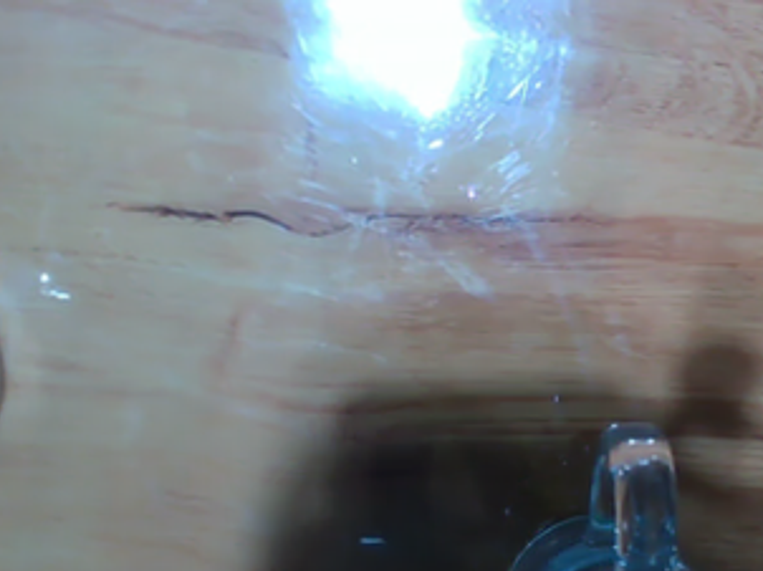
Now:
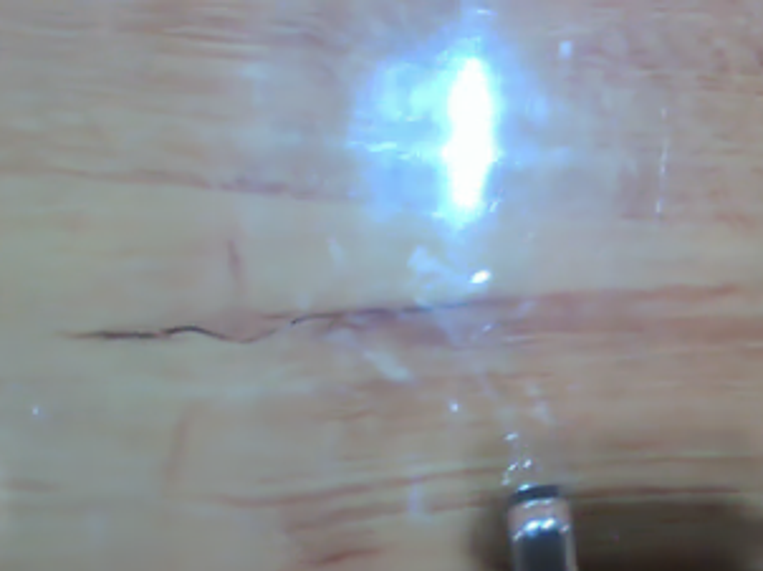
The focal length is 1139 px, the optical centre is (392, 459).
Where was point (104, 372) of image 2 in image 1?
[156, 252]
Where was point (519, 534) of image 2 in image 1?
[610, 476]
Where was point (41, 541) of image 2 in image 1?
[71, 428]
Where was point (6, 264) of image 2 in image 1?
[56, 120]
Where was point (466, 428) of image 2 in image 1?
[540, 351]
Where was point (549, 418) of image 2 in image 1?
[626, 349]
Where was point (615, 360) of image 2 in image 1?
[703, 295]
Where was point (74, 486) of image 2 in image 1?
[112, 372]
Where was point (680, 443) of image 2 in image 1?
[757, 388]
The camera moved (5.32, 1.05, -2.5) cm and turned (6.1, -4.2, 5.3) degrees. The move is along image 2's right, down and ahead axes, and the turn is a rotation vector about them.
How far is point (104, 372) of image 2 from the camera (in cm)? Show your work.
In image 1: (156, 252)
Lens distortion: small
With the camera's turn undone = (156, 252) rotated by (-6.1, 4.2, -5.3) degrees = (232, 395)
Shift in x = 232 − 104 = 128 px
Pixels from centre = 232 − 392 = -160 px
Depth = (focal length × move right − pixels from centre × move ahead) ÷ shift = (1139 × 5.32 − (-160) × (-2.5)) ÷ 128 = (6059.48 − 400) ÷ 128 = 5659.48 ÷ 128 = 44.2 cm
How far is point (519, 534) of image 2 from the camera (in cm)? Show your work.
In image 1: (610, 476)
Lens distortion: small
With the camera's turn undone = (610, 476) rotated by (-6.1, 4.2, -5.3) degrees = (706, 574)
Shift in x = 706 − 519 = 187 px
Pixels from centre = 706 − 392 = 314 px
Depth = (focal length × move right − pixels from centre × move ahead) ÷ shift = (1139 × 5.32 − 314 × (-2.5)) ÷ 187 = (6059.48 − (-785)) ÷ 187 = 6844.48 ÷ 187 = 36.6 cm
